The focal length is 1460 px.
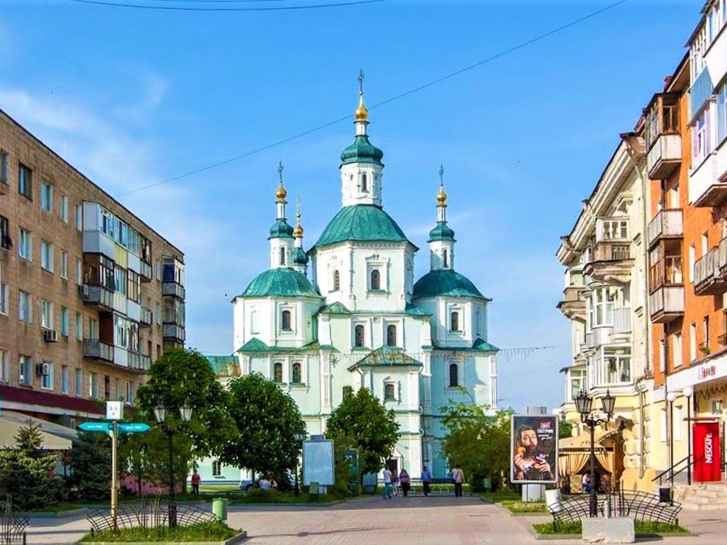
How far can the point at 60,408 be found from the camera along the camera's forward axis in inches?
2173

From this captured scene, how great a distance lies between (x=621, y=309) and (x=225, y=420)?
1885cm

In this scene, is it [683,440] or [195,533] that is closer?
[195,533]

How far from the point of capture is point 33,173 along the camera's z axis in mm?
52855

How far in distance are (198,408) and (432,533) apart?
3048 centimetres

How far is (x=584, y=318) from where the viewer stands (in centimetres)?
6535

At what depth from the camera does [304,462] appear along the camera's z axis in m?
55.4

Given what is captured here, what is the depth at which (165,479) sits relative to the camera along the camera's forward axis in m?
54.0

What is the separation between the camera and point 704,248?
40.5 metres

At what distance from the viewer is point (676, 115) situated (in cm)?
4272

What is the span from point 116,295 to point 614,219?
73.7 feet

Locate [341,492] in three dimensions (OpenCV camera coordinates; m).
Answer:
(-0.91, 9.13, 60.28)

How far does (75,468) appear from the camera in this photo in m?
50.5

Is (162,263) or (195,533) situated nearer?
(195,533)

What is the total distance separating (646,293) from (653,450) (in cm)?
517

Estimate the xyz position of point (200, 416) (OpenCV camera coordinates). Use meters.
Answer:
(-6.83, 6.03, 61.03)

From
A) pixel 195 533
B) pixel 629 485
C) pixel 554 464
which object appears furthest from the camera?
pixel 629 485

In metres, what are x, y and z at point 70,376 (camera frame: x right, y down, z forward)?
(-11.62, 4.12, 57.55)

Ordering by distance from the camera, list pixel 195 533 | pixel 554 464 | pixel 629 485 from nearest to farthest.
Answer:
pixel 195 533, pixel 554 464, pixel 629 485

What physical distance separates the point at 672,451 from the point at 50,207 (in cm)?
2525

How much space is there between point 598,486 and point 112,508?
2203cm

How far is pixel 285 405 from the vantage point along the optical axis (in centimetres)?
7490
